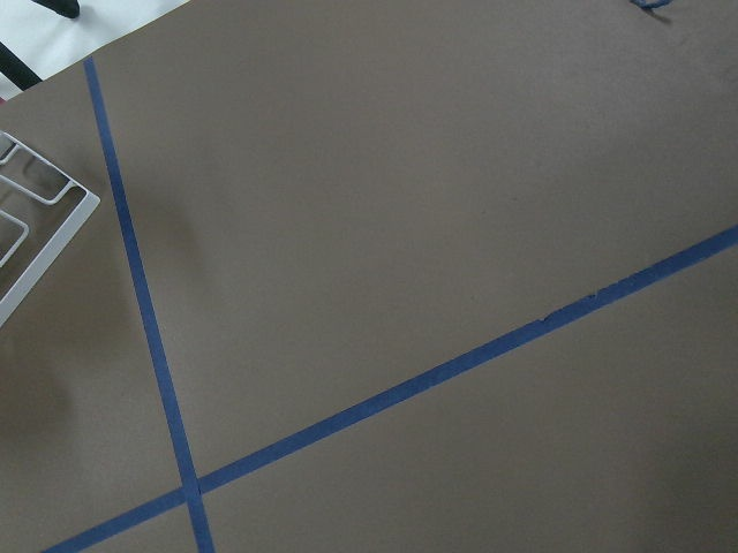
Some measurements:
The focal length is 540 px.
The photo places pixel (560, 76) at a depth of 36.3 cm.
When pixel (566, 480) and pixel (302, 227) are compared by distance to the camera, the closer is pixel (566, 480).
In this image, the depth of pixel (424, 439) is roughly 30.6 cm.
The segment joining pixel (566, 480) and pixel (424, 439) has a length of 7.7 cm.
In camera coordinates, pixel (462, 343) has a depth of 31.9 cm.
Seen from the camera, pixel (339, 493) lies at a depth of 30.7 cm.
